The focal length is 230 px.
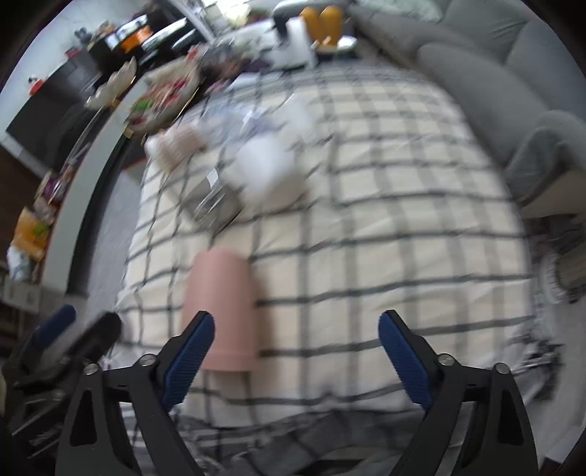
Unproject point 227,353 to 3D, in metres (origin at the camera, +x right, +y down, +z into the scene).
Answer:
(-0.057, 0.084, 0.169)

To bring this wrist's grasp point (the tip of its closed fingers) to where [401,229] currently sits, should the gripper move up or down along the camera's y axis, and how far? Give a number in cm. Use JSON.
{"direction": "up", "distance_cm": 6.0}

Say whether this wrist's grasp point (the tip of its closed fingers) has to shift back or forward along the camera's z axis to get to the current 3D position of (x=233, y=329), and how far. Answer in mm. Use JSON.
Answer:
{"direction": "forward", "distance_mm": 50}

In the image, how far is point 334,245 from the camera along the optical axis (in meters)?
0.23

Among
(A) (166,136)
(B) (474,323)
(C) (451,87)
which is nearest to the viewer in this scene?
(B) (474,323)

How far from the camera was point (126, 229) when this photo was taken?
1.04 meters

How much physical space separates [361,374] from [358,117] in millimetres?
335

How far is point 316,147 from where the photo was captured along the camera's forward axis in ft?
0.92

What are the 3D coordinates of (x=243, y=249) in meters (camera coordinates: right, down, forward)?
(-0.061, -0.003, 0.253)

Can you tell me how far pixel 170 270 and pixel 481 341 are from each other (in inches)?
14.98

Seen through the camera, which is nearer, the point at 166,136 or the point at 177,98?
the point at 166,136

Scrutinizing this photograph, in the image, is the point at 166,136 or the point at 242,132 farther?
the point at 166,136

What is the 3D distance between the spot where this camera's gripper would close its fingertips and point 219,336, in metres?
0.09

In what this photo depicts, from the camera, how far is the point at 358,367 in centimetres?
18.8

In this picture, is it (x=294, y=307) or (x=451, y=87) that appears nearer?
(x=294, y=307)

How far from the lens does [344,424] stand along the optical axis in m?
0.17

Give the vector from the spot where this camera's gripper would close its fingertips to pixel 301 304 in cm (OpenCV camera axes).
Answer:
(0.4, 1.5, 9.0)

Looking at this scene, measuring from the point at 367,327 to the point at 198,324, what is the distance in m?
0.16

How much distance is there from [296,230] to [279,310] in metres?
0.09

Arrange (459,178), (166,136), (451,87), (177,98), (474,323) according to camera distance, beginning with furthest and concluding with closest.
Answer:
(177,98)
(451,87)
(166,136)
(459,178)
(474,323)

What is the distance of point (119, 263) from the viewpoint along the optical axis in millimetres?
974

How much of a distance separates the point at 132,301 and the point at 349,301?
0.981ft

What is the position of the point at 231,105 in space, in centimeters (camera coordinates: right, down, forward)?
(-12.8, -28.9, 36.5)

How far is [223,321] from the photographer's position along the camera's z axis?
0.18 meters

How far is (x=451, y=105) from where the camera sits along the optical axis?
0.876 ft

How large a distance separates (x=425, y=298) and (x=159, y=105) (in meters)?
0.78

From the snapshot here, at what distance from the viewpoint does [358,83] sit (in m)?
0.32
